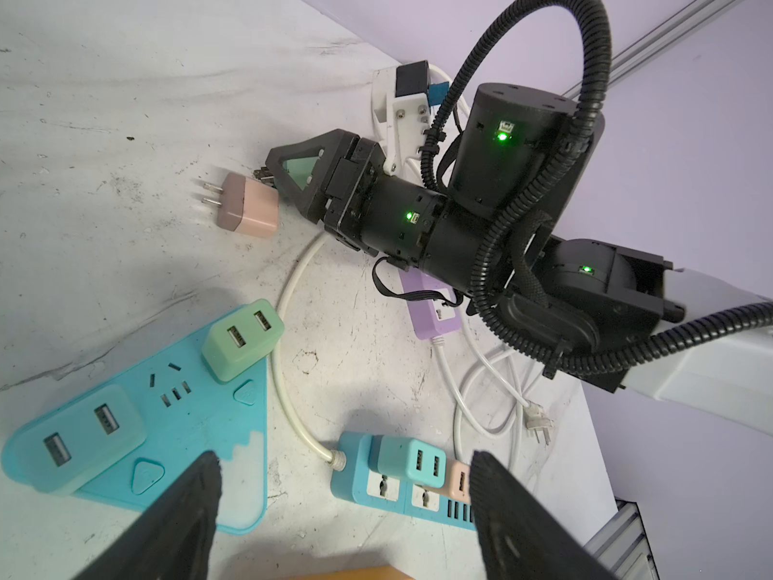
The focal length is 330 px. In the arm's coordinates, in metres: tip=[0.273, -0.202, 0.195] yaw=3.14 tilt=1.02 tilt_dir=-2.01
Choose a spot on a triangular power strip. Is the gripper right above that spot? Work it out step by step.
Triangular power strip: at (195, 431)
Going straight down, the gripper lands at: (205, 455)
Gap right in the picture ~ -0.016 m
Gap up in the picture ~ 0.014 m
Picture right, in the arm's axes = (cos(yaw), sin(yaw)) = (cos(3.14), sin(3.14)) = (-1.000, 0.002)
Picture up, in the arm's axes = (-sin(yaw), cos(yaw)) = (-0.002, -1.000)
Move = gap right * picture right + gap up * picture up = -0.016 * (-1.000, 0.002) + 0.014 * (-0.002, -1.000) = (0.016, -0.014) m
Goal = tip + move = (0.273, -0.202) + (0.016, -0.014) = (0.289, -0.216) m
Length of the move = sqrt(0.016**2 + (-0.014)**2) = 0.021 m
Lined up (within 0.02 m)? 0.021 >= 0.02, so no
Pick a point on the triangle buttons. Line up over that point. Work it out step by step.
Triangle buttons: at (149, 474)
Going straight down, the gripper lands at: (205, 455)
Gap right in the picture ~ -0.036 m
Gap up in the picture ~ -0.006 m
Picture right, in the arm's axes = (cos(yaw), sin(yaw)) = (cos(3.14), sin(3.14)) = (-1.000, 0.002)
Picture up, in the arm's axes = (-sin(yaw), cos(yaw)) = (-0.002, -1.000)
Move = gap right * picture right + gap up * picture up = -0.036 * (-1.000, 0.002) + (-0.006) * (-0.002, -1.000) = (0.036, 0.006) m
Goal = tip + move = (0.273, -0.202) + (0.036, 0.006) = (0.309, -0.196) m
Length of the move = sqrt(0.036**2 + 0.006**2) = 0.036 m
Lined up before the move (within 0.02 m)? 0.036 >= 0.02, so no
